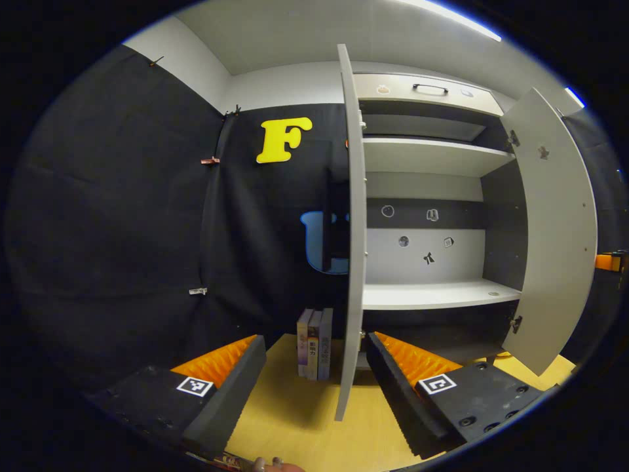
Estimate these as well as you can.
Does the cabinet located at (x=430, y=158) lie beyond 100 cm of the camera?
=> Nope
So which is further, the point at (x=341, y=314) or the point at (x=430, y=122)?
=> point at (x=341, y=314)
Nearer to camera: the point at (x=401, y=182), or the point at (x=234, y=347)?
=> point at (x=234, y=347)
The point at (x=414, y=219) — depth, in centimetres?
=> 68.7
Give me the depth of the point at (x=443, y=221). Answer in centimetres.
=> 65.9
